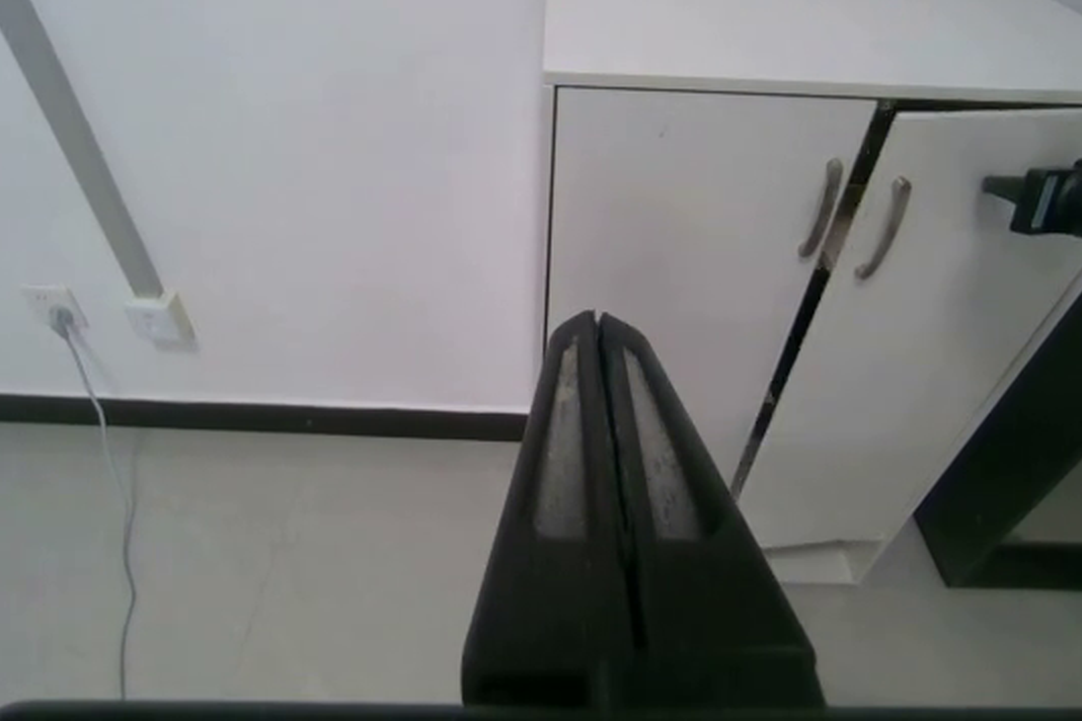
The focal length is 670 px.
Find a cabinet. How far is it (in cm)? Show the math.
Pixel: (708, 235)
Endpoints: (550, 286), (1078, 286)
Size in the image = 1078 - 550 = 528 px
Physical size: about 46.7 cm
Depth = focal length * physical size / size in the image = 670 * 46.7 / 528 = 59.3 cm
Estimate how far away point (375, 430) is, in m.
1.138
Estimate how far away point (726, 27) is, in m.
0.520
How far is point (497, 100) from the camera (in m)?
0.738
